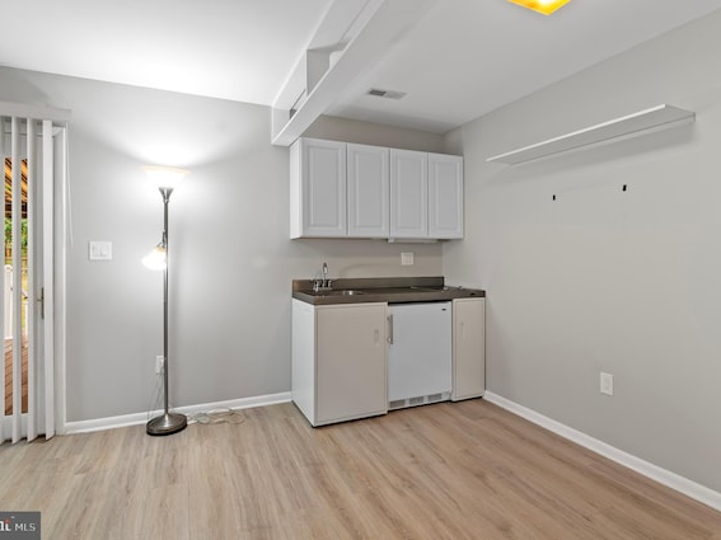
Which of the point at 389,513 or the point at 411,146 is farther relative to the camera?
the point at 411,146

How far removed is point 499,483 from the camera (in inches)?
84.5

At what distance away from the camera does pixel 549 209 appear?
2.86 metres

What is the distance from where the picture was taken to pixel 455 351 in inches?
133

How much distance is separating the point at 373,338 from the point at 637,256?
1.79 meters

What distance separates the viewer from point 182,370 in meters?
3.06

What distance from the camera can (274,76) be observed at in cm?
278

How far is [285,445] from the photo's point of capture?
2.58m

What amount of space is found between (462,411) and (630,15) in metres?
2.74

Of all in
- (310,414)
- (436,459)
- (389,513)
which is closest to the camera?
(389,513)

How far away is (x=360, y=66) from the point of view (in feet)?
6.79

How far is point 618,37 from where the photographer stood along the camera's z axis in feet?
7.36

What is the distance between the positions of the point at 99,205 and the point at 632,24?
11.4 ft

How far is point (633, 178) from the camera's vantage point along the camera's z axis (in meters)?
2.33

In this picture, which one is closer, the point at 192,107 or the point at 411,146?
the point at 192,107

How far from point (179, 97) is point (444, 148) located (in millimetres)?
2403

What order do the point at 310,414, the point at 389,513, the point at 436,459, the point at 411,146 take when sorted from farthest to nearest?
the point at 411,146 > the point at 310,414 > the point at 436,459 > the point at 389,513

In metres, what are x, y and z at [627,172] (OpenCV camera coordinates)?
(1.58, -0.58, 2.36)

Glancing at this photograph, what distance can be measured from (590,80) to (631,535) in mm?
2549

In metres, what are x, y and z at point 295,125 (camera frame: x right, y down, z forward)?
(-0.46, -1.03, 2.84)

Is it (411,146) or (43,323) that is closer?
(43,323)

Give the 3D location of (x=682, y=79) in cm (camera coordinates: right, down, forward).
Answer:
(171, -101, 212)

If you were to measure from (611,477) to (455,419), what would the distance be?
1.03 meters
